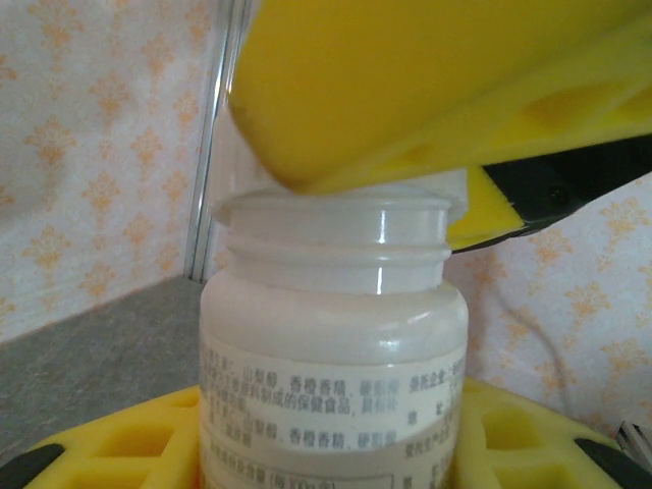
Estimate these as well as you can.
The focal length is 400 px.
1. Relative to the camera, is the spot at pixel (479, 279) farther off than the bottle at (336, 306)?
Yes.
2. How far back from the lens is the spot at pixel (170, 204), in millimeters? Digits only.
654
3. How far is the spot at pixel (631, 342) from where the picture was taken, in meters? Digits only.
0.556
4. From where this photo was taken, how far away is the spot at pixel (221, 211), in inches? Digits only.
2.6
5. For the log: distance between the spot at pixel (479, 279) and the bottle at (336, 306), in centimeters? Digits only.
59.8
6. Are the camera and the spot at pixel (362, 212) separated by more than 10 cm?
No.
